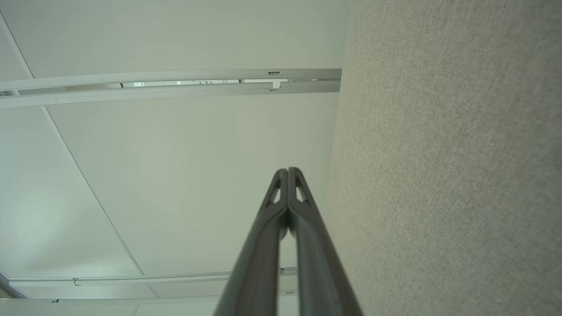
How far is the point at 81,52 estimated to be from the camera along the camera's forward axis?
1.653 feet

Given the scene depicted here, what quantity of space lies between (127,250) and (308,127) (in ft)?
2.650

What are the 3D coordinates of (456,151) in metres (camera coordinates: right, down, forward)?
(0.129, -0.005, 0.156)

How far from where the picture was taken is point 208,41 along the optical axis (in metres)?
0.490

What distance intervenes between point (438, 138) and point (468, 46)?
6.8 cm

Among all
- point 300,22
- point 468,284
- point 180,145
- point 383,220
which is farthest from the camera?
point 180,145

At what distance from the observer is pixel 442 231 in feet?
0.565

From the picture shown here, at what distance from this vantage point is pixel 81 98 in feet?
1.848

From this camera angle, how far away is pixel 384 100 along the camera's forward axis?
0.248 m

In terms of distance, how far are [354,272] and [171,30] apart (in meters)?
0.627

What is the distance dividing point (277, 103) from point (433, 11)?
398mm

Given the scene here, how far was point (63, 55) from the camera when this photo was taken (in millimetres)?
516

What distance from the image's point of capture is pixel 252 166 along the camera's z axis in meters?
0.629

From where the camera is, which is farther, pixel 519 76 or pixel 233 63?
pixel 233 63

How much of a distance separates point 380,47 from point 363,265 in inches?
11.93

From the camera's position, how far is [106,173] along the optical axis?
0.632m

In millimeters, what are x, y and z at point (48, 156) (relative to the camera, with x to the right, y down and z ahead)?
(-709, -3, 633)

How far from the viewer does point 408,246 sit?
21.5 cm

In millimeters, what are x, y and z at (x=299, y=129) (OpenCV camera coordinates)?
(52, -75, 581)

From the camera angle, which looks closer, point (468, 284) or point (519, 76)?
point (519, 76)

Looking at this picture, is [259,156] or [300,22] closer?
[300,22]

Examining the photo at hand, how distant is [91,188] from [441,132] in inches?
35.20

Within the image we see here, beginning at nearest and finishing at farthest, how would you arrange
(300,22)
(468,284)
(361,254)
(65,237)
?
(468,284), (361,254), (300,22), (65,237)
